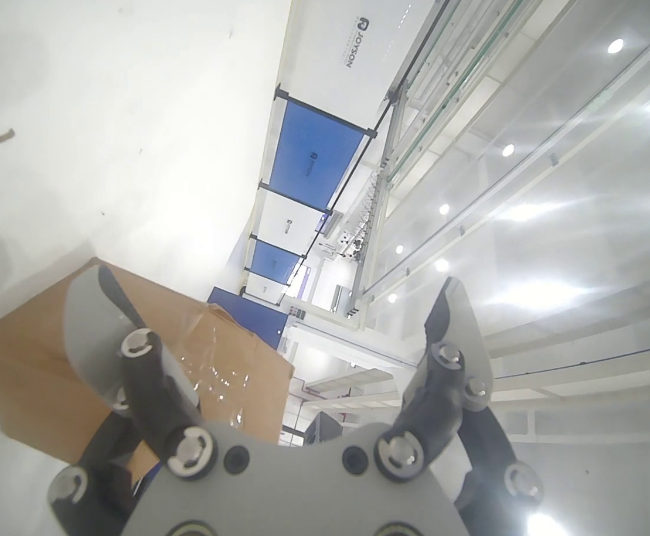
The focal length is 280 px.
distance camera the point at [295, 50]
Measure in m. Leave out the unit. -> 2.66
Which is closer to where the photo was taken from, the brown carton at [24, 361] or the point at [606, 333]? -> brown carton at [24, 361]
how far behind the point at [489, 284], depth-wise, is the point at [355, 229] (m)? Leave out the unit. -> 1.69
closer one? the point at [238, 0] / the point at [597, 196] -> point at [238, 0]
